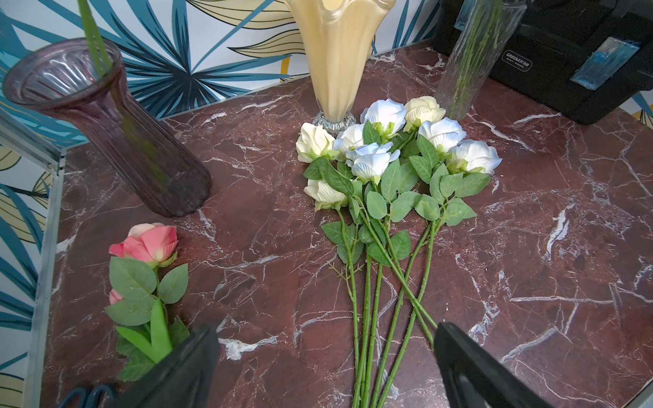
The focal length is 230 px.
**Question:** How far apart sideways are the gripper tips and the purple vase, and in what direction in mm? A rough figure will do. Answer in JSON. Use signs: + is right.
**Answer:** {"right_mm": -226}

**Question:** Along the approach axis, how far is the pink rose seen at column 148, row 245 ahead of the jaws in mm? A rough figure will do. Answer in JSON.
**Answer:** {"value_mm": 190}

**Question:** Checking: how far is the purple vase from my camera right now in mm? A rough figure will do. Answer in JSON.
**Answer:** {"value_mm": 267}

**Question:** Say whether the arm needs to shift left or right to align with the pink rose seen at column 148, row 245. Answer in JSON.
**Answer:** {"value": "left"}

**Question:** gripper cam: up or down to line up with the purple vase? Answer in JSON.
**Answer:** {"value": "up"}

